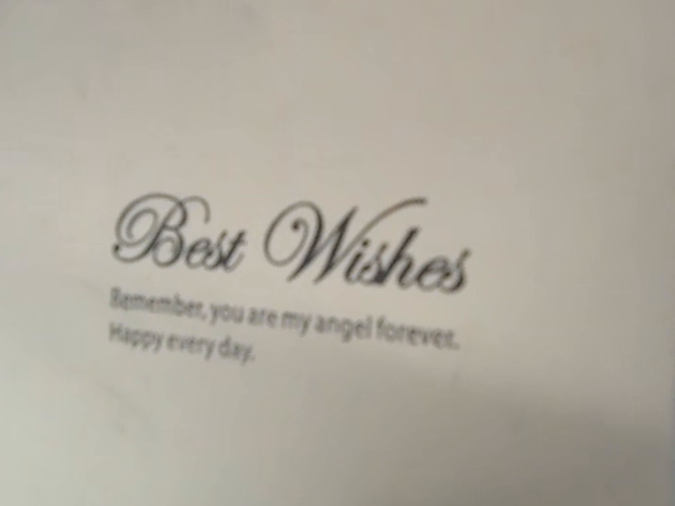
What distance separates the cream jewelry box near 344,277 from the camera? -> 71 mm.
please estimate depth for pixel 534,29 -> 70 mm.
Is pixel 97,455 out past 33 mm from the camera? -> Yes.
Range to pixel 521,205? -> 70 mm.
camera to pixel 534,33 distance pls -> 70 mm.
